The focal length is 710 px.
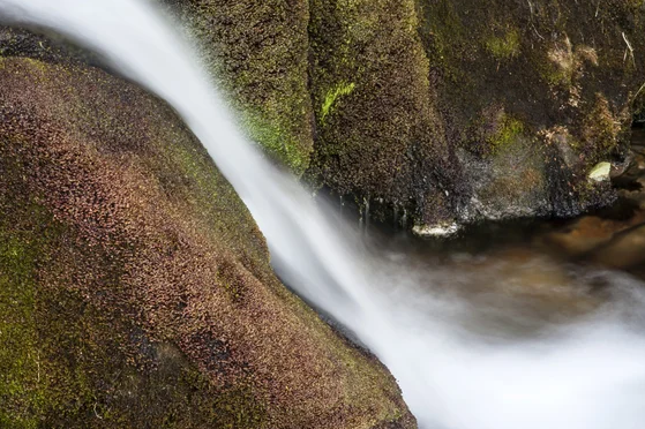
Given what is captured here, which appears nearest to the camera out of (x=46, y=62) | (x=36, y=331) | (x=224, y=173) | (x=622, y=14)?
(x=36, y=331)

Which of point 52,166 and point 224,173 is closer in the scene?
point 52,166

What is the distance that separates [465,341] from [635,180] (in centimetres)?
396

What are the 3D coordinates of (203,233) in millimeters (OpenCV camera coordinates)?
(-802, 128, 4745)

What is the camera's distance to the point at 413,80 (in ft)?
24.3

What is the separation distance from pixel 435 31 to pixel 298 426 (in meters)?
4.79

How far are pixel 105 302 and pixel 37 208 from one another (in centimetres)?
68

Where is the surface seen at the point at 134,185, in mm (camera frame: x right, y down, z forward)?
(-1193, -187, 4457)

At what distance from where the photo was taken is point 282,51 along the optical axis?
258 inches

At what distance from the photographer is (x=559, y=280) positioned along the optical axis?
769 cm

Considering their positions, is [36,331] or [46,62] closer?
[36,331]

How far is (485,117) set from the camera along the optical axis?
7922 millimetres

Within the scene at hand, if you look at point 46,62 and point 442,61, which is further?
point 442,61

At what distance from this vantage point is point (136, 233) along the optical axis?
13.9 ft

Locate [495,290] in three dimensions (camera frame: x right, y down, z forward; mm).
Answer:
(1841, 804, 7529)

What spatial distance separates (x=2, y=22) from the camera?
5.18m

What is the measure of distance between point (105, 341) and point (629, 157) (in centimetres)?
765

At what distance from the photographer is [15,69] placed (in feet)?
15.0

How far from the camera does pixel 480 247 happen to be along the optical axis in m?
8.00

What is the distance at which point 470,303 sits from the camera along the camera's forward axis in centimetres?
731

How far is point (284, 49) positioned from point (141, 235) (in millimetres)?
2943

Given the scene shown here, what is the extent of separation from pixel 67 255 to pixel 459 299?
14.5 feet

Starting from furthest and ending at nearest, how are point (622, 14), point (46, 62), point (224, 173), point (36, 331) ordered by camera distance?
1. point (622, 14)
2. point (224, 173)
3. point (46, 62)
4. point (36, 331)
